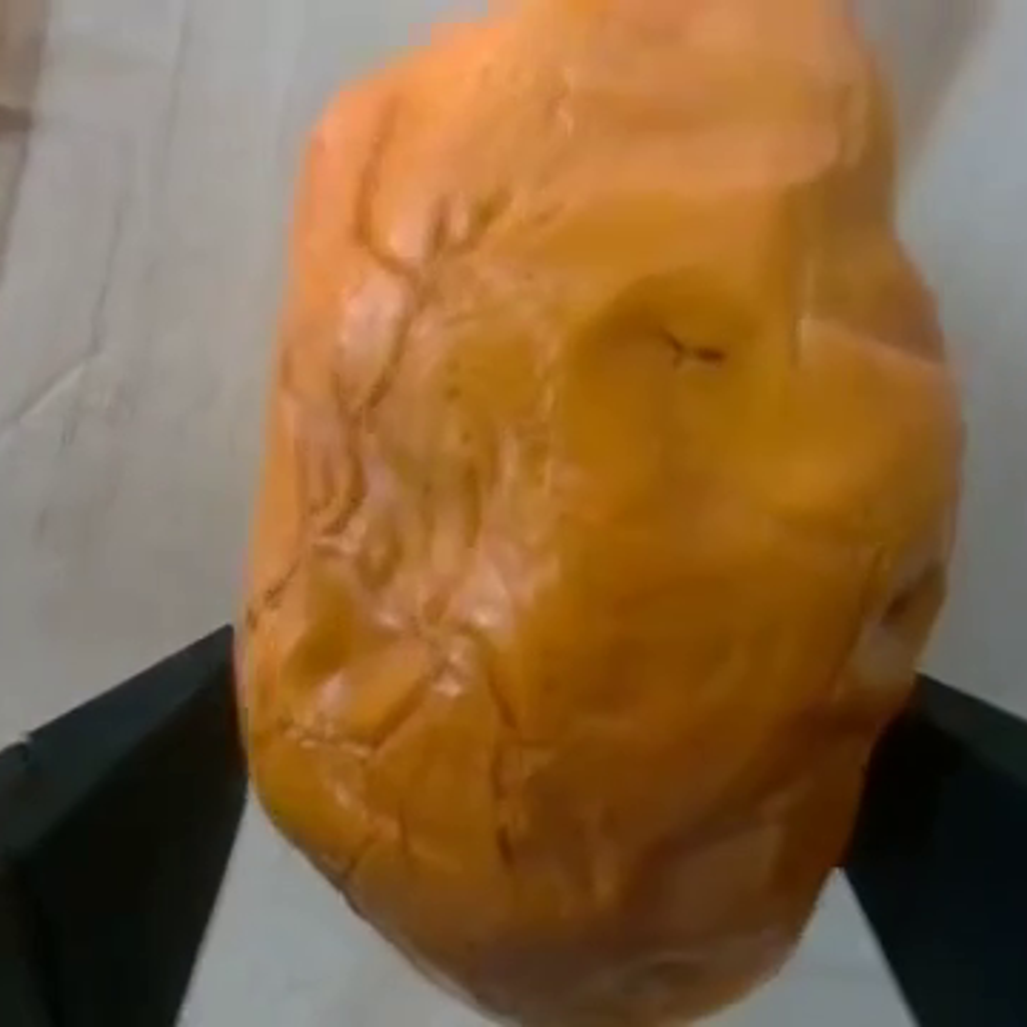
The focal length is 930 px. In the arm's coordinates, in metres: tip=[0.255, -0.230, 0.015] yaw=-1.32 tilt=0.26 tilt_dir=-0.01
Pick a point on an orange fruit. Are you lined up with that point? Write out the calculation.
Orange fruit: pixel (597, 514)
Going straight down, the gripper lands at: (523, 682)
Error right in the picture ≈ -0.002 m
Error up in the picture ≈ 0.024 m
Picture right, in the arm's axes = (cos(yaw), sin(yaw)) = (cos(-1.32), sin(-1.32)) = (0.248, -0.969)
Picture up, in the arm's axes = (-sin(yaw), cos(yaw)) = (0.969, 0.248)
Move = error right × picture right + error up × picture up = -0.002 × (0.248, -0.969) + 0.024 × (0.969, 0.248) = (0.023, 0.008) m
Goal = tip + move = (0.255, -0.230) + (0.023, 0.008) = (0.278, -0.222) m
Distance to move = √(0.023² + 0.008²) = 0.024 m
Lined up (within 0.02 m)? 0.024 ≥ 0.02, so no
